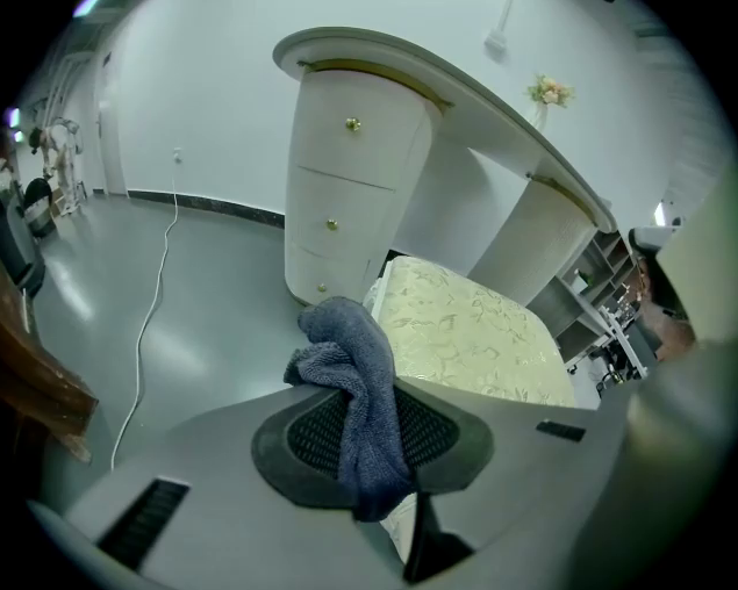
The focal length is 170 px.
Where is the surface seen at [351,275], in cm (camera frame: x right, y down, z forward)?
(-5.6, -6.2, 55.8)

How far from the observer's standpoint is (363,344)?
0.330ft

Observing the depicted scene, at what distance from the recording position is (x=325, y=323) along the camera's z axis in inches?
4.38

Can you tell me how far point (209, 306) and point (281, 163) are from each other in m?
0.794

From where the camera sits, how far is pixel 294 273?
1.905 feet

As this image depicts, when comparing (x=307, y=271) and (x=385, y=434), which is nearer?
(x=385, y=434)

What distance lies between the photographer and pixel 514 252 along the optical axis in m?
0.516

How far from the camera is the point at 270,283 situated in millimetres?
695

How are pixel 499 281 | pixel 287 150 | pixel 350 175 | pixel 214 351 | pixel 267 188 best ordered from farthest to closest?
pixel 267 188 > pixel 287 150 > pixel 499 281 > pixel 214 351 > pixel 350 175

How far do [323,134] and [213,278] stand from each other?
743 millimetres

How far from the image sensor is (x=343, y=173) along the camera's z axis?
328 mm

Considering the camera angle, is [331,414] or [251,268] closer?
[331,414]

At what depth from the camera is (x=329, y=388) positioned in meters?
0.090

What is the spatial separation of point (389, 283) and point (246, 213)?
3.934 ft

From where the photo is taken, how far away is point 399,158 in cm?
32.9

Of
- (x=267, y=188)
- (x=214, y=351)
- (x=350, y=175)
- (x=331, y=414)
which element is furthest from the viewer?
(x=267, y=188)

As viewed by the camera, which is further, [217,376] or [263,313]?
[263,313]

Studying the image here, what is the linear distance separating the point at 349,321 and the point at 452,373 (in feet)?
0.334

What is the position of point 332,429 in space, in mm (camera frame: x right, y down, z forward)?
(-20, 76, 84)

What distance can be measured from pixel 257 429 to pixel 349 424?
0.055m

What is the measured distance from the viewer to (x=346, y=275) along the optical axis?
54.9cm

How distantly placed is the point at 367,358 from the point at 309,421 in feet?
0.147

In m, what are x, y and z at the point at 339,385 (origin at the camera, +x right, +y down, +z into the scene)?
(-0.016, 0.051, 0.091)
